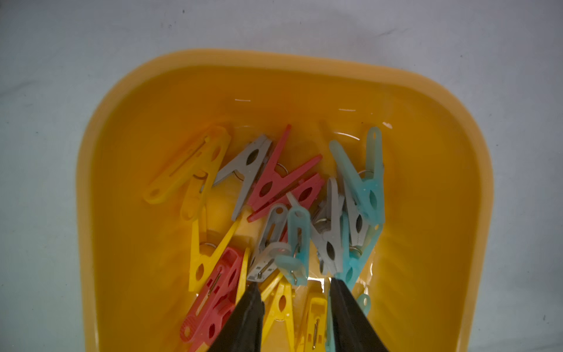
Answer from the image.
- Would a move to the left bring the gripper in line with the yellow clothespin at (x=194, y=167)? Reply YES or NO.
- YES
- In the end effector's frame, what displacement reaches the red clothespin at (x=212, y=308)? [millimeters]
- Measured from the fingertips in the gripper's frame, the red clothespin at (x=212, y=308) lies 48 mm to the left, 37 mm down and 13 mm forward.
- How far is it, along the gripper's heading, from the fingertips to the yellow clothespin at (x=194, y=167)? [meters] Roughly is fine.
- About 0.04 m along the axis.
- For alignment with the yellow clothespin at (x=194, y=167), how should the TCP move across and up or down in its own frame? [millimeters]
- The gripper should go 54 mm to the left and 41 mm up.
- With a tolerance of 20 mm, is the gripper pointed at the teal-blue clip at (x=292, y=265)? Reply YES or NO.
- YES
